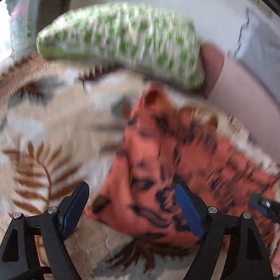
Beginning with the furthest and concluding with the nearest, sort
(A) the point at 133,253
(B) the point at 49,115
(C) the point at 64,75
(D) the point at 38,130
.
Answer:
1. (C) the point at 64,75
2. (B) the point at 49,115
3. (D) the point at 38,130
4. (A) the point at 133,253

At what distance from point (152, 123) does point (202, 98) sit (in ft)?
1.143

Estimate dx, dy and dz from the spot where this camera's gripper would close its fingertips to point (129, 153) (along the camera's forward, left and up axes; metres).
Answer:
(0.028, 0.004, 0.028)

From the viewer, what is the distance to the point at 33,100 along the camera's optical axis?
191mm

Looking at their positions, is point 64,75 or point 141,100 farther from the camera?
point 64,75

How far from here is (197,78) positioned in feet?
1.074

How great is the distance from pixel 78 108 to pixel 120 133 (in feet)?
0.295

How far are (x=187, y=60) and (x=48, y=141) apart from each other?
1.158 feet

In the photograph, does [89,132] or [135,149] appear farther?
[89,132]

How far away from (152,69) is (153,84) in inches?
1.73

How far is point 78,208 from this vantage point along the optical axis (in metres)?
0.078

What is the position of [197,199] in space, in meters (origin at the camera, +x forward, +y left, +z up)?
(0.084, -0.044, -0.043)

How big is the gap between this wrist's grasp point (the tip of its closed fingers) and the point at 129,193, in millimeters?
13

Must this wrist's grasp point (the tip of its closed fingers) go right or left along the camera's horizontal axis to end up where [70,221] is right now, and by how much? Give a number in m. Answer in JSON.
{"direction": "left", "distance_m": 0.034}

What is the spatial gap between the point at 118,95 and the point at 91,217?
0.230 meters

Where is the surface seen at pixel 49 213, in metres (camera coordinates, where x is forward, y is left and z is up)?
(0.058, 0.056, -0.046)

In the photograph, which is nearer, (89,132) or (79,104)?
(89,132)

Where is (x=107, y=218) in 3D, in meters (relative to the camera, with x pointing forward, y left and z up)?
(0.109, 0.031, -0.075)

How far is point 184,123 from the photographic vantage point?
0.807 ft

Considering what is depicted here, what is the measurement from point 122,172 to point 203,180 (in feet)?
0.446

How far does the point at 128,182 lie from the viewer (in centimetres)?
13.4

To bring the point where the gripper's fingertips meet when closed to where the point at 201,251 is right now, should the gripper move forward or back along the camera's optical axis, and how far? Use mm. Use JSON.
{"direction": "back", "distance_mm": 88}

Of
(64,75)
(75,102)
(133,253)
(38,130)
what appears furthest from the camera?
(64,75)

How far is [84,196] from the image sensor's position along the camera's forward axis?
9.5cm

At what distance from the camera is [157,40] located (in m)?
0.264

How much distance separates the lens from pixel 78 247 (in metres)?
0.095

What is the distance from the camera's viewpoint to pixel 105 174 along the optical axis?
16.4cm
